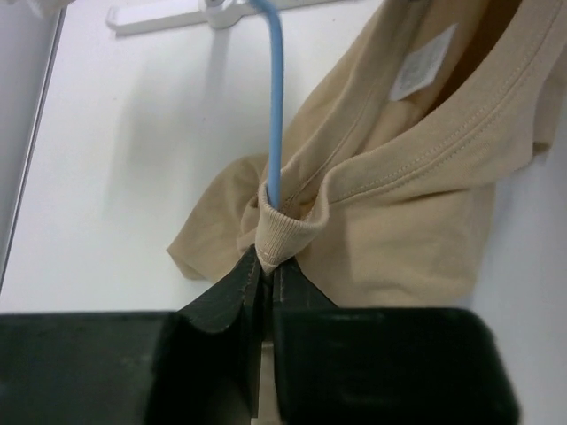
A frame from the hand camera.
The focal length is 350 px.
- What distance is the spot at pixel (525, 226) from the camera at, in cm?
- 29.8 cm
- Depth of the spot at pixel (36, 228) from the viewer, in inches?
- 19.6 in
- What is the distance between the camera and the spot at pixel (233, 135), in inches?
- 16.4 in
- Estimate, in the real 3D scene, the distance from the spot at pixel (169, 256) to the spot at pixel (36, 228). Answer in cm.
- 23.9 cm
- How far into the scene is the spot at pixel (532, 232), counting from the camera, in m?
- 0.296 m
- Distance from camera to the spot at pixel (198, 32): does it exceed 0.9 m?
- No
